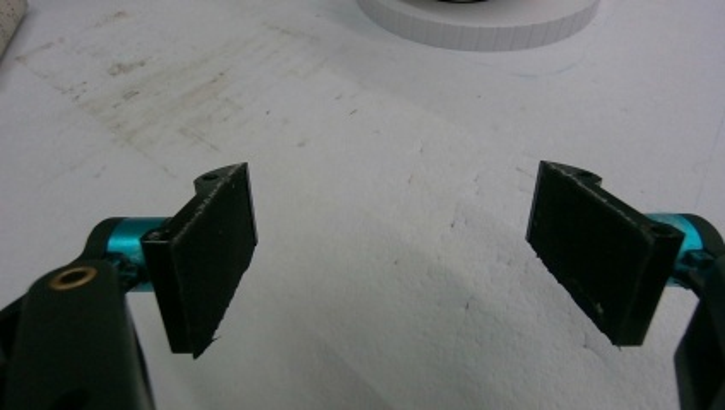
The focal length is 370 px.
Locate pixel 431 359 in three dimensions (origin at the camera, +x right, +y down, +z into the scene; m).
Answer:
(0.022, 0.048, 0.115)

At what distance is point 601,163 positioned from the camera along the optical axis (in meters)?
0.162

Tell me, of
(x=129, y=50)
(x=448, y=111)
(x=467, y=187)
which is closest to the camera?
(x=467, y=187)

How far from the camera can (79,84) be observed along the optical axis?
0.214m

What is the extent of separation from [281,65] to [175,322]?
0.583ft

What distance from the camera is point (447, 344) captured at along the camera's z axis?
0.117 m

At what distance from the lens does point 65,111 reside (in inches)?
7.79

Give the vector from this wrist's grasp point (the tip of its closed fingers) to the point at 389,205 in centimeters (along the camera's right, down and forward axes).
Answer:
(0.2, -0.6, 3.9)

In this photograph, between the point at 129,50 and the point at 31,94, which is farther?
the point at 129,50

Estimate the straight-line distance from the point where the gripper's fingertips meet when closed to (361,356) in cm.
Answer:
4.2

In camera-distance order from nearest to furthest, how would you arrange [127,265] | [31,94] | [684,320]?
[127,265], [684,320], [31,94]

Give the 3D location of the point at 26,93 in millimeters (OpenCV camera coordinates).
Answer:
(-191, -64, 211)

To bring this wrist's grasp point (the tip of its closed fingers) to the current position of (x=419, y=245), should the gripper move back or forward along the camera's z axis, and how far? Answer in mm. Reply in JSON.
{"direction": "forward", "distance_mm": 27}

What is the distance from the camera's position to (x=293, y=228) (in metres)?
0.146

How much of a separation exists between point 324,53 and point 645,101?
174 millimetres

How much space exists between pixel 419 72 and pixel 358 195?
0.093 meters

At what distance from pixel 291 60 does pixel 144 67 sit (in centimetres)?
8.9

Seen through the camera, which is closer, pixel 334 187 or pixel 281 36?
pixel 334 187

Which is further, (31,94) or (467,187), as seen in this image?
(31,94)

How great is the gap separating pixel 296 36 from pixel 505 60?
0.128 meters

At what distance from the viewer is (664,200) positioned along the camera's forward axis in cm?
14.8

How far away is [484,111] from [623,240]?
0.412 feet

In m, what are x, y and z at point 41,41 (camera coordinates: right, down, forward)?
(-0.213, -0.108, 0.246)

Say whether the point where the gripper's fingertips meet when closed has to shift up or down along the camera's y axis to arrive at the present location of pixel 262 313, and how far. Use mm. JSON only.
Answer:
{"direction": "down", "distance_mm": 30}

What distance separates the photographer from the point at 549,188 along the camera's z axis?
0.096 m

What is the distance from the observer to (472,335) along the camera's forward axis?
0.119m

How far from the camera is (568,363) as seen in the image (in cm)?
11.2
